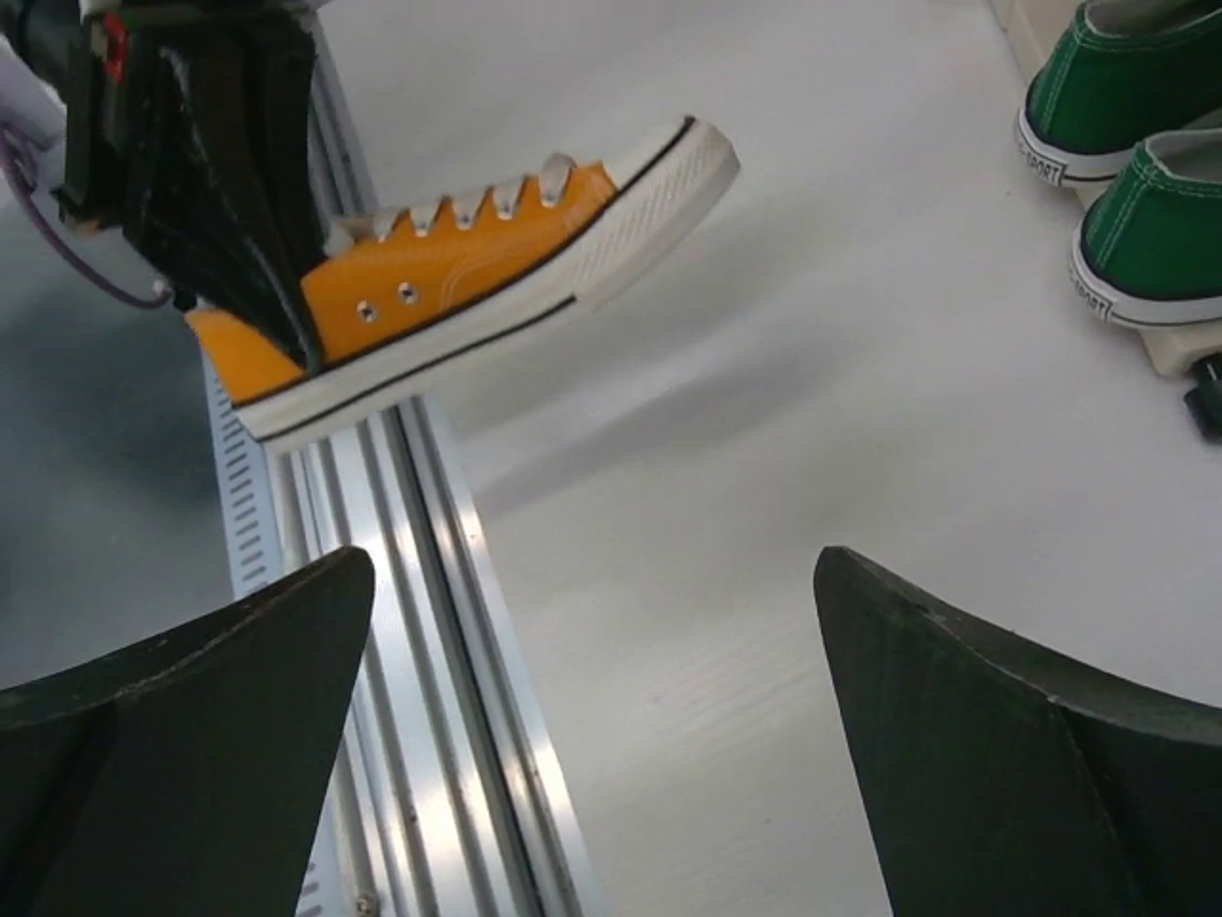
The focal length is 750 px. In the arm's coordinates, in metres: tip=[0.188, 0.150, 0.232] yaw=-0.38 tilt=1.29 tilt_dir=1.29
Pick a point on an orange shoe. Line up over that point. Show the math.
Orange shoe: pixel (426, 287)
Where the gripper would land: (748, 689)
Offset right in the image: about -0.092 m
Offset up in the image: about 0.134 m
Image right, in the arm's axes = (cos(yaw), sin(yaw)) = (cos(-0.38), sin(-0.38)) = (0.929, -0.371)
Image up, in the arm's axes = (-sin(yaw), cos(yaw)) = (0.371, 0.929)
Move = offset right * image right + offset up * image up = -0.092 * (0.929, -0.371) + 0.134 * (0.371, 0.929) = (-0.036, 0.159) m
Target = tip + move = (0.188, 0.150) + (-0.036, 0.159) = (0.152, 0.309) m
Distance to move = sqrt((-0.036)^2 + 0.159^2) = 0.163 m
Already lined up (within 0.02 m)? 0.163 >= 0.02, so no
